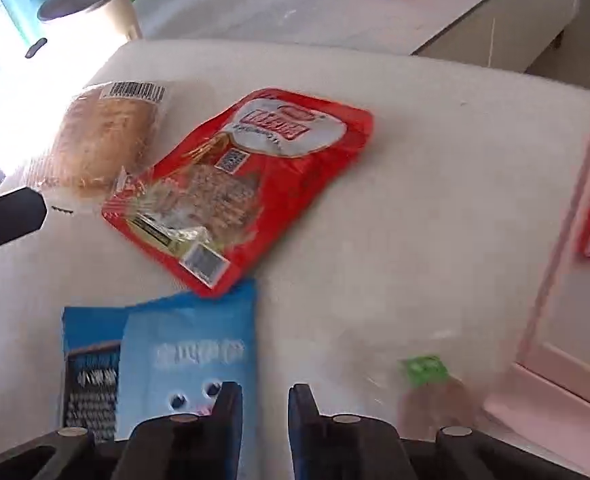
Operator: Give the pixel coordinates of the blue packet.
Robot: [181, 355]
Operator: Relative to the camera, is the red packet located at [249, 185] farther off than the point at [75, 413]? (Y/N)
Robot: Y
Operator: Work out how far the table located at [426, 144] is from the camera's viewpoint. Round it. Answer in a sentence.
Robot: In camera coordinates, the table located at [426, 144] has a depth of 26 cm.
